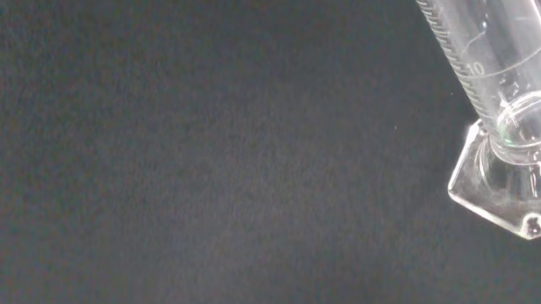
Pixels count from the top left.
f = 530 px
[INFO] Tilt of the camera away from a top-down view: 24 deg
